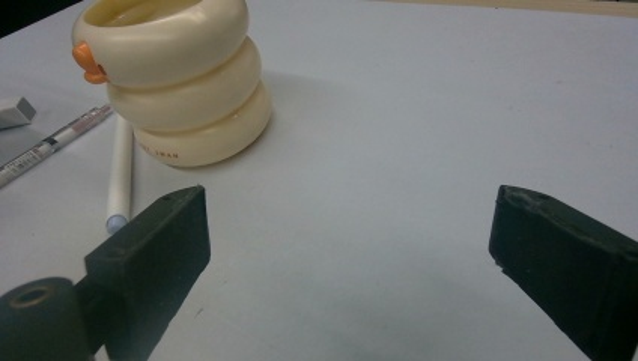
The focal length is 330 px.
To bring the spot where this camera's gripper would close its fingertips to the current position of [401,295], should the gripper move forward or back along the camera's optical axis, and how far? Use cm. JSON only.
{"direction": "forward", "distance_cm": 4.5}

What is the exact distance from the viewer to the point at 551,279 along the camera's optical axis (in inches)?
2.86

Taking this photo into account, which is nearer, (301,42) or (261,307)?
(261,307)

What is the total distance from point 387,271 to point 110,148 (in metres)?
0.235

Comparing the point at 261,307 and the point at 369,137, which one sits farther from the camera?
the point at 369,137

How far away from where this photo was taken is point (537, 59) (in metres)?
0.270

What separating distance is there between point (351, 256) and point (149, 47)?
0.149m

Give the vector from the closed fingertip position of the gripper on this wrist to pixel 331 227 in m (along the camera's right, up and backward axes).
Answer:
(-0.001, -0.019, -0.075)

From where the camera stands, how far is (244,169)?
228 millimetres

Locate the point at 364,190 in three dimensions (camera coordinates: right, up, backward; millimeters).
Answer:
(29, -6, -202)

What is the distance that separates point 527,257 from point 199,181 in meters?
0.198

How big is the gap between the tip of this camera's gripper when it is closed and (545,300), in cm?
6.1

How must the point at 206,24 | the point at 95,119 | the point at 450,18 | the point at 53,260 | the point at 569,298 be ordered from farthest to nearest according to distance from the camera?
the point at 450,18, the point at 95,119, the point at 53,260, the point at 206,24, the point at 569,298

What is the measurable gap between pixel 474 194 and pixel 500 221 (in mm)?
115

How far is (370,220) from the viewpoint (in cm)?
18.8

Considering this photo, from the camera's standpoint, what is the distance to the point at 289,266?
0.174m

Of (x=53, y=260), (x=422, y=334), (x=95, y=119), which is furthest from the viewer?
(x=95, y=119)

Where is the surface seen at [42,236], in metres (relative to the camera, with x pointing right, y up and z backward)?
(-0.177, -0.036, -0.209)

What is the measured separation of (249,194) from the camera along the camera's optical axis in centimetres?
21.1

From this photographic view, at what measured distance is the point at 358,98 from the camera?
0.265m

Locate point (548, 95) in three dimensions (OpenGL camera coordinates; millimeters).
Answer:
(171, 63, -240)

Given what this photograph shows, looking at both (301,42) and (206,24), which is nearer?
(206,24)

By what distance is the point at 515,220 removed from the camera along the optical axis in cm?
8.0

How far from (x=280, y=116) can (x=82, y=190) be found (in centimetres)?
15.4

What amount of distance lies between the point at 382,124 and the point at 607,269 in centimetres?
18.9

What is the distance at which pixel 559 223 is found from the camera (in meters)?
0.070

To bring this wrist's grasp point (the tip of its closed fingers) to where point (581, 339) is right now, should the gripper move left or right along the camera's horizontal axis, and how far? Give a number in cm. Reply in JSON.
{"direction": "right", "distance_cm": 4.6}
